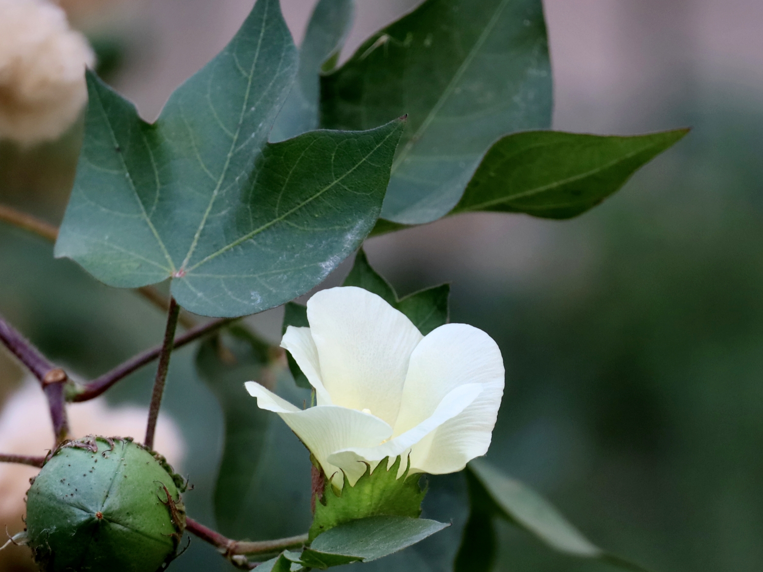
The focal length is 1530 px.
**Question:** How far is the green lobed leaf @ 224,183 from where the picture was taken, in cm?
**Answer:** 36.6 centimetres

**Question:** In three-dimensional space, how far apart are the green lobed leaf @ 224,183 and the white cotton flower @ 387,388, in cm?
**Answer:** 6.9 centimetres

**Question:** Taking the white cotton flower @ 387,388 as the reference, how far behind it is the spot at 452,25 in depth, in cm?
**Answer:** 8.9 centimetres

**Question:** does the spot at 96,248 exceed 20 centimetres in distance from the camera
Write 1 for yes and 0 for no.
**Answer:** 1

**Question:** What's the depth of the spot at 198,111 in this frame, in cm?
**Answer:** 36.8 centimetres

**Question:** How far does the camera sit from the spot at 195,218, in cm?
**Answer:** 36.7 centimetres

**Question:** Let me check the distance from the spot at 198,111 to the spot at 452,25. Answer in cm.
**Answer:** 9.2 centimetres

